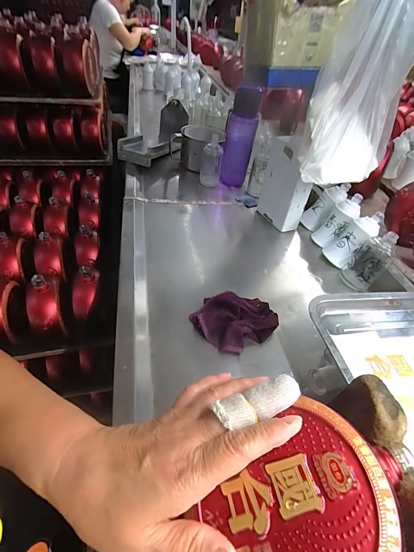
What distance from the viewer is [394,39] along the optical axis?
392 mm

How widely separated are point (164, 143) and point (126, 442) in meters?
0.808

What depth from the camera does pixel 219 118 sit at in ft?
3.316

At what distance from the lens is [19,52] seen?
2.616 feet

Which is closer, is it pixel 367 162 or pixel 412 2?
pixel 412 2

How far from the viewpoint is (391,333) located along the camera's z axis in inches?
15.96

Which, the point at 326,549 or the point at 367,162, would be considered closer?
the point at 326,549

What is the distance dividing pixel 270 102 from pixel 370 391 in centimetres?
125.3

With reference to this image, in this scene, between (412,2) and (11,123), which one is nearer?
(412,2)

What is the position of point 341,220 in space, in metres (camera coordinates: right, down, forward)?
(0.275, -0.115, 0.607)

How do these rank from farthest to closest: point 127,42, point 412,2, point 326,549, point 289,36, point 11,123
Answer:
point 127,42 > point 11,123 > point 289,36 > point 412,2 > point 326,549

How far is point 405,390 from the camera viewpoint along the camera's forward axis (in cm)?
33.8

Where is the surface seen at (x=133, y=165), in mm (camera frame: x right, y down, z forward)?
(-200, -303, 809)

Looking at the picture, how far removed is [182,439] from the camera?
19.2 cm

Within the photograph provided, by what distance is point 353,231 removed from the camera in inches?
22.70

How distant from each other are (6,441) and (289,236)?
1.997 ft

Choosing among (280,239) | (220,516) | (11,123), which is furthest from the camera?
(11,123)

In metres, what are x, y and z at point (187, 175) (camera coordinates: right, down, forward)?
(-0.056, -0.280, 0.828)

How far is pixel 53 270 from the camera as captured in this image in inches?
25.64

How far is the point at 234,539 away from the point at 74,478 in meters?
0.105

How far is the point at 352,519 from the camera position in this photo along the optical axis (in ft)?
0.571

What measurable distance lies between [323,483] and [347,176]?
47.1cm

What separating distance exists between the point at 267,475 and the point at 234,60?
1.895 m
